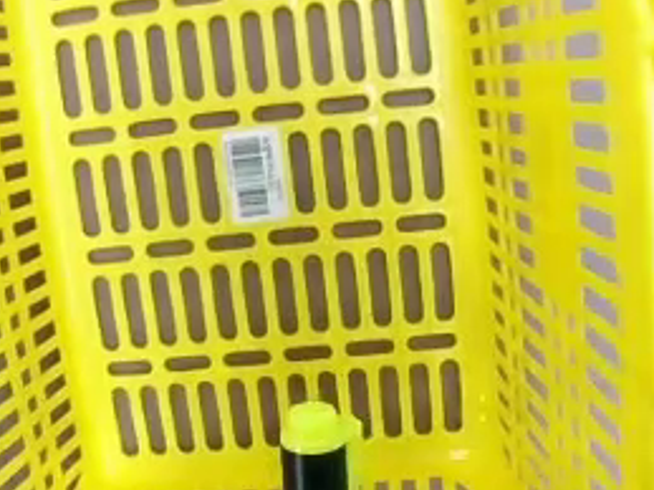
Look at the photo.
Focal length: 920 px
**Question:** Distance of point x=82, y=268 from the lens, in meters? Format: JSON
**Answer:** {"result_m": 0.399}

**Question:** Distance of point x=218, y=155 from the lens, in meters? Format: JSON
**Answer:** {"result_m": 0.387}

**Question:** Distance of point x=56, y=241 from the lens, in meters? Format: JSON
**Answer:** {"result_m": 0.394}

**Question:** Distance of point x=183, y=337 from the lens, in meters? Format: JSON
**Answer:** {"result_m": 0.404}

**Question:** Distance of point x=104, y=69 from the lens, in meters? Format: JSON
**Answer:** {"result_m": 0.386}

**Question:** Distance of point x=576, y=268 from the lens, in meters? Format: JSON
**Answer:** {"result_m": 0.266}

